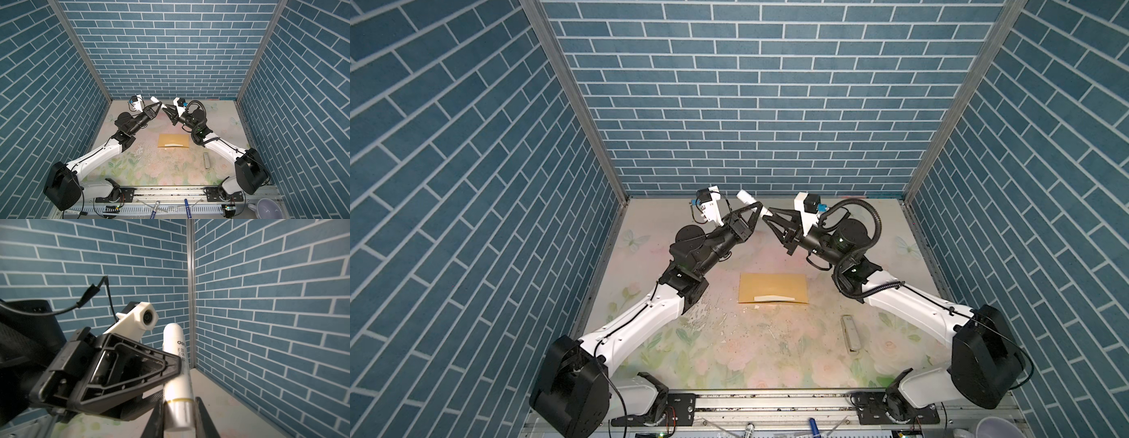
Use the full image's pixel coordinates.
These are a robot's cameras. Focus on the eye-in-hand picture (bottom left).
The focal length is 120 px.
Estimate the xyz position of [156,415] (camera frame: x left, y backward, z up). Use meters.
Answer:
(0.013, -0.073, -0.045)

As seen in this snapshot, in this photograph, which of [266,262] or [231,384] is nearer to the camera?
[266,262]

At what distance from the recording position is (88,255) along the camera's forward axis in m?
0.50

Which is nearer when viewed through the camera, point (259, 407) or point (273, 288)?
point (273, 288)

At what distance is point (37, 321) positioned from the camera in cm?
13.7

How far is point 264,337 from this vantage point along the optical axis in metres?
0.46

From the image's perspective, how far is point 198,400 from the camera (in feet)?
0.28

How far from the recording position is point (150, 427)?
64mm

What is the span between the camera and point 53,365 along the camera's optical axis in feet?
0.33

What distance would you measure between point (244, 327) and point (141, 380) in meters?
0.52

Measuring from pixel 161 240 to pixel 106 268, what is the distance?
303 mm

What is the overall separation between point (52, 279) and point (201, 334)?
2.366ft

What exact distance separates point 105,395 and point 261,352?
21.13 inches

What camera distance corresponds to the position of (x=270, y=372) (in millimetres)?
457

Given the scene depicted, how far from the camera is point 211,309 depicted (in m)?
0.67

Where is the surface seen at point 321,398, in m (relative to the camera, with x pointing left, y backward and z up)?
(-0.408, -0.348, -0.170)

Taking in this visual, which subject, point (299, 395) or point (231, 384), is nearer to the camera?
point (299, 395)
